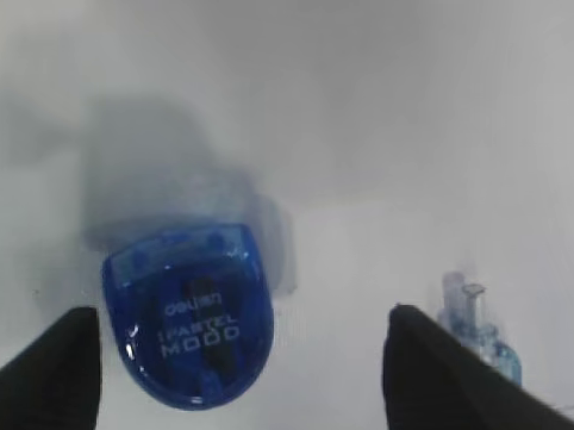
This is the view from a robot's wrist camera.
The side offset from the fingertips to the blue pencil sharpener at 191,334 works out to 1.2 centimeters to the left.
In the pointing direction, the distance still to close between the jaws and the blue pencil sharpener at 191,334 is 0.7 centimeters.
